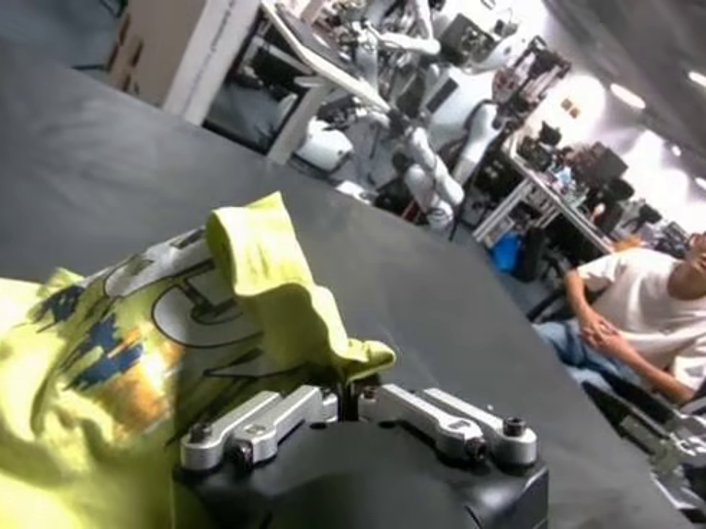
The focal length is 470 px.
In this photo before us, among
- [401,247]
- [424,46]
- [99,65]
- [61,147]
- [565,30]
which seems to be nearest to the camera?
[61,147]

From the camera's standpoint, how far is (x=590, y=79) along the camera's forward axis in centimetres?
572.6

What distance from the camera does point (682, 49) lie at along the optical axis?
5.141 m

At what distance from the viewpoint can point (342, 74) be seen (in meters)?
1.482

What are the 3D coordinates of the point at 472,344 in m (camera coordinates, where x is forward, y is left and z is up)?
(0.640, -0.157, -0.106)

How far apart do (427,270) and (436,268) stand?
3.8cm

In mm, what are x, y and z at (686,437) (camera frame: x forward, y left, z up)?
(399, -271, -141)

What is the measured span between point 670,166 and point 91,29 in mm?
5522

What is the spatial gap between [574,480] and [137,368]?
0.534m

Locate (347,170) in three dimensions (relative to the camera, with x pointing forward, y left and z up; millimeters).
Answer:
(3583, 51, 711)

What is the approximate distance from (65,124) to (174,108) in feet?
2.673

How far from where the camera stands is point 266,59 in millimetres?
3779

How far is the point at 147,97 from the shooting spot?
1246 millimetres

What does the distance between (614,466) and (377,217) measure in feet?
1.565

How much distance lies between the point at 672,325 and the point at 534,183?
2263mm

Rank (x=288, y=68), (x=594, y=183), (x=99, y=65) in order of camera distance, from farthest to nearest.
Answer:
(x=594, y=183) → (x=288, y=68) → (x=99, y=65)

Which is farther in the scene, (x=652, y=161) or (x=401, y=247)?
(x=652, y=161)

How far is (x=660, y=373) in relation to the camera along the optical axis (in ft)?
5.300

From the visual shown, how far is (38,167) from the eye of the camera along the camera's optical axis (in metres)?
0.360

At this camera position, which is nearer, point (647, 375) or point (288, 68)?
point (647, 375)

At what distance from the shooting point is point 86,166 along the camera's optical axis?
0.399 m

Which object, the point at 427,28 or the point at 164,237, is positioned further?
the point at 427,28

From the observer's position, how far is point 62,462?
0.579 ft
